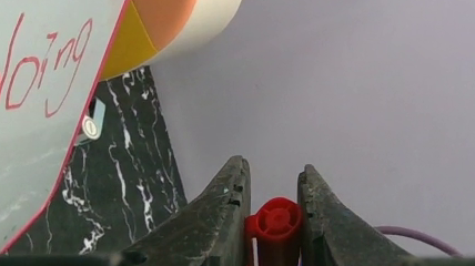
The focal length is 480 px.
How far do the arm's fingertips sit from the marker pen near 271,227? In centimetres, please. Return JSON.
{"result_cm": 3.3}
